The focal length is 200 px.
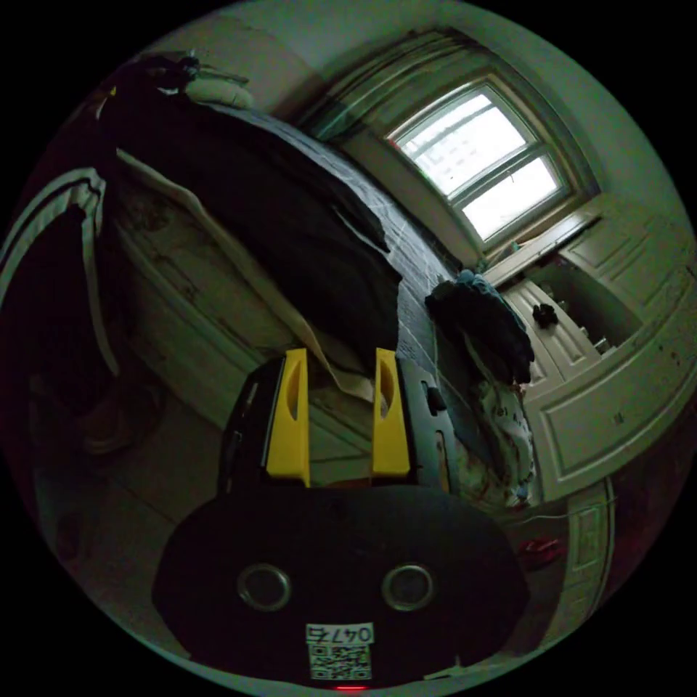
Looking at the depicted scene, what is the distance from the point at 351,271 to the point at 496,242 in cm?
299.7

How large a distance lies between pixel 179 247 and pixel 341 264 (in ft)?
0.829

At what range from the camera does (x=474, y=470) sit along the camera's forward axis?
436mm

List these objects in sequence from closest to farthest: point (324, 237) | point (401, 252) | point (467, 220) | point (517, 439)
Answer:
point (324, 237) < point (517, 439) < point (401, 252) < point (467, 220)

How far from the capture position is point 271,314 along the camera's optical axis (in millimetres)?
227

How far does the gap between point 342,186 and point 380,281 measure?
545mm

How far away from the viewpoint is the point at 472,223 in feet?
6.898

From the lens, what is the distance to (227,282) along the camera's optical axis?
0.206 meters

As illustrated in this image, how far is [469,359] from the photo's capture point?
2.153 feet

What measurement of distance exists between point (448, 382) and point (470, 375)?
0.792 ft

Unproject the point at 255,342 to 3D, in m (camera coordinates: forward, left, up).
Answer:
(0.214, 0.106, 0.014)

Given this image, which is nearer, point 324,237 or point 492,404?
point 324,237

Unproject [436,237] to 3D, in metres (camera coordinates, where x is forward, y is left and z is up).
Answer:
(2.253, -1.092, 1.509)

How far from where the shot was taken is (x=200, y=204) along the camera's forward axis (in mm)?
163

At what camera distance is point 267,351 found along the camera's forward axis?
0.219 metres

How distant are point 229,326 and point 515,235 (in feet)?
10.818

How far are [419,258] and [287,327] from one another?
109.0cm

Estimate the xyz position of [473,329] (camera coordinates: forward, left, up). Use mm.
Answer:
(601, -397, 81)

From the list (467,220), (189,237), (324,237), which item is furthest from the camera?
(467,220)

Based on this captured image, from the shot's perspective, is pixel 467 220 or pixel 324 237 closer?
pixel 324 237

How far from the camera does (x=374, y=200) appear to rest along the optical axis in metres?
1.146

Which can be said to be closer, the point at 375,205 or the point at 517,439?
the point at 517,439

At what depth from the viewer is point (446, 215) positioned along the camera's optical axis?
204.1 cm
